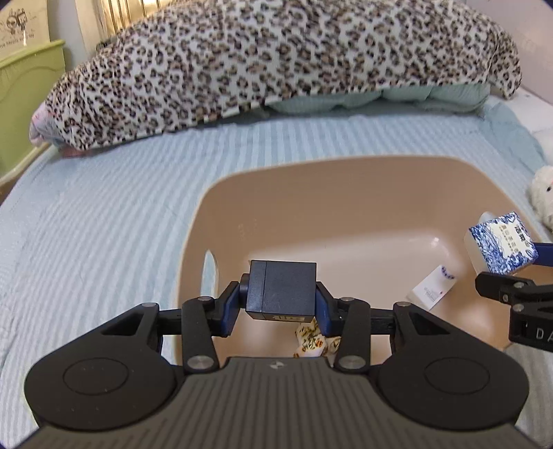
- Estimate the camera's range to pixel [386, 277]. [cm] Leave out the unit.
= 26.6
- In this photo, does pixel [415, 299] lie less than 10 cm from the point the shot was taken from? Yes or no?
= No.
- Find the distance between pixel [356, 282] and pixel [296, 342]. [cm] Leave out the unit.
= 9.3
- distance from camera to pixel [364, 185]? [cm] Leave out the unit.
= 25.2
- Please identify which of pixel [383, 237] and pixel [307, 273] is nearest the camera.
= pixel [307, 273]
- Estimate the camera's range to pixel [356, 282]. [cm] Leave out the unit.
= 26.6
